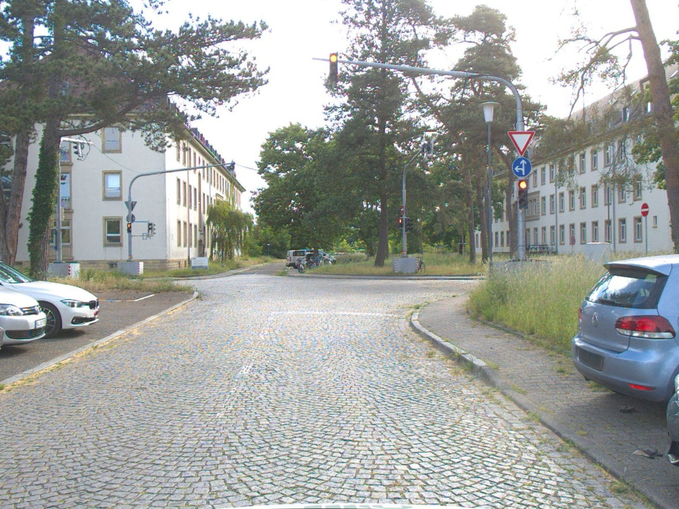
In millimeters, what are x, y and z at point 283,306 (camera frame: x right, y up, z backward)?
(-1609, -1416, -19538)

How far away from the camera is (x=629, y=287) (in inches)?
288

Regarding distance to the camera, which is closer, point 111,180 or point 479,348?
point 479,348

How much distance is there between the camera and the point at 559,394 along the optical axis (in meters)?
7.58

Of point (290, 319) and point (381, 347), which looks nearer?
point (381, 347)

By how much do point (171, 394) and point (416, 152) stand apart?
37.5 meters

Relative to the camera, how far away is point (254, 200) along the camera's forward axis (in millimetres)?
64281

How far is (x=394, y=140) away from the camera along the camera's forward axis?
158 ft

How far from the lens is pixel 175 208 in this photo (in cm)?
5714

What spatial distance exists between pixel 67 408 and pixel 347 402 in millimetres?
2890

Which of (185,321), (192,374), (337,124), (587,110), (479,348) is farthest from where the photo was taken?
(337,124)

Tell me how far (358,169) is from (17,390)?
42661 mm

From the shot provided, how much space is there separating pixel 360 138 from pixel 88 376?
40.3 meters

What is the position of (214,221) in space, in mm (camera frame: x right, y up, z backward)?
(-13123, 3293, -71769)

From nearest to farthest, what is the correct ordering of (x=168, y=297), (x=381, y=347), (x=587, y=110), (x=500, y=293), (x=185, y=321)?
(x=381, y=347) < (x=500, y=293) < (x=185, y=321) < (x=168, y=297) < (x=587, y=110)

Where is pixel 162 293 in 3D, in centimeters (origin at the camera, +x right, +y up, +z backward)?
(-642, -136, -2476)

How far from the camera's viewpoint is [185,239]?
62.0 m

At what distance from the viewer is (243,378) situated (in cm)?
836

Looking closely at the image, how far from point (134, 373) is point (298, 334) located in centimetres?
446

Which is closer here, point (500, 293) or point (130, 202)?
point (500, 293)

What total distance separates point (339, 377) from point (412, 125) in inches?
1495

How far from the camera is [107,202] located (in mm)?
53200

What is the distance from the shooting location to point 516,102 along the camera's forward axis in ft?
137
